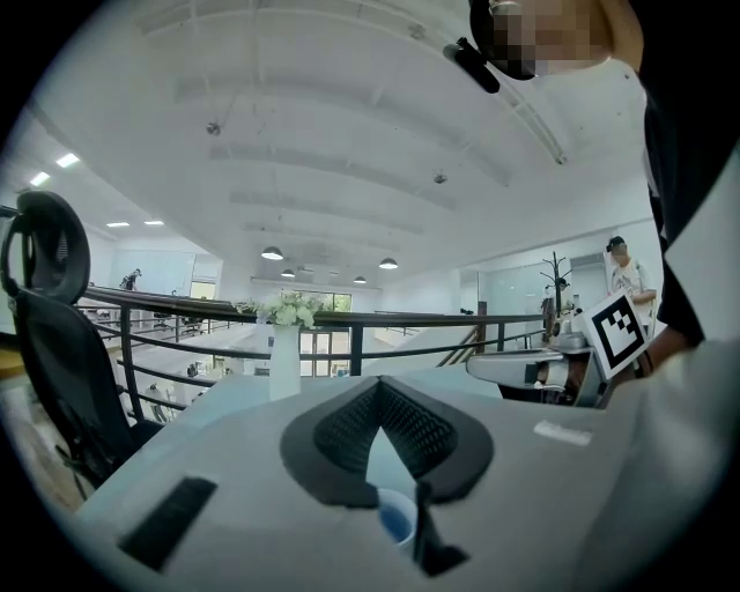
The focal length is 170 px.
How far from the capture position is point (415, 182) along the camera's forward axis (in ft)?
10.686

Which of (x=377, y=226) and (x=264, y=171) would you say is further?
(x=377, y=226)

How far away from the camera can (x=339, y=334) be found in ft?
24.812

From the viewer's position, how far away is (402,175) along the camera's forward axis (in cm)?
309.7

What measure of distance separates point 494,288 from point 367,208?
14.450 feet

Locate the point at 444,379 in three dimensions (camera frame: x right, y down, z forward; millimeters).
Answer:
(299, 373, 691)

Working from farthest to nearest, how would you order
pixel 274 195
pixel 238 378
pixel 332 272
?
pixel 332 272
pixel 274 195
pixel 238 378

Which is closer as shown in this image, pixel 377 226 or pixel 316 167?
pixel 316 167

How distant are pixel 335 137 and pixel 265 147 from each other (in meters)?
1.307

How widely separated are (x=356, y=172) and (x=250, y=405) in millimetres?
3800

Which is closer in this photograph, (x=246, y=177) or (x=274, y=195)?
(x=246, y=177)

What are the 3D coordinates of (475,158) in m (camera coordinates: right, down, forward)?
(1.731, -2.356, 2.346)

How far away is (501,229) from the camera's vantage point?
341.2 centimetres

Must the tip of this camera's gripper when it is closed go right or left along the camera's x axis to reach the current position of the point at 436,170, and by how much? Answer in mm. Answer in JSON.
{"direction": "right", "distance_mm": 1153}

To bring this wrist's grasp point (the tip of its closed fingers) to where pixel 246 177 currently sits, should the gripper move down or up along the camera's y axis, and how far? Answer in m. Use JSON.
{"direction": "up", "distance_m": 2.545}

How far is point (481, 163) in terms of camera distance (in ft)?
7.869

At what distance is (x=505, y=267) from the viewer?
173.26 inches

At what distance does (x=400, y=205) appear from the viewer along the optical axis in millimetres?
4008

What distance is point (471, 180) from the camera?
293.5 centimetres

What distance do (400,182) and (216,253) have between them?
468.7 centimetres

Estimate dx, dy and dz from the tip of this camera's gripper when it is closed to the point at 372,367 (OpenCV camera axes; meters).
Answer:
(-0.052, 1.006, 2.321)

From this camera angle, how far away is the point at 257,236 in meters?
4.607

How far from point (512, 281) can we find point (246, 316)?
19.163ft

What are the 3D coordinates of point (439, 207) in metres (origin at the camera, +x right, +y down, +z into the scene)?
(1.572, -2.139, 3.912)

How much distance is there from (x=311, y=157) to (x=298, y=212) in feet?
5.527

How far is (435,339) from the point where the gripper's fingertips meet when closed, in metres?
3.142

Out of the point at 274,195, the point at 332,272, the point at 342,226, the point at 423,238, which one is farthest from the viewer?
the point at 332,272
